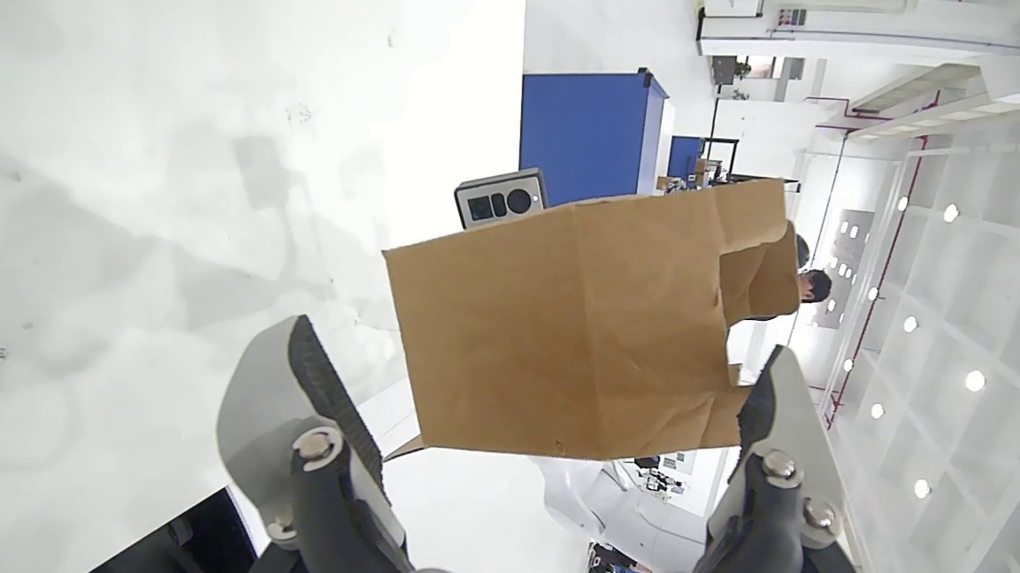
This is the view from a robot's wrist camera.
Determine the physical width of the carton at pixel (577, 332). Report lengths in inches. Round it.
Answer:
About 3 inches across.
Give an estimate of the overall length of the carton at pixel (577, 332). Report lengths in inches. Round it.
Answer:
6 inches.
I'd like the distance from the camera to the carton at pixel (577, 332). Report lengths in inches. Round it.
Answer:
The depth is 5 inches.
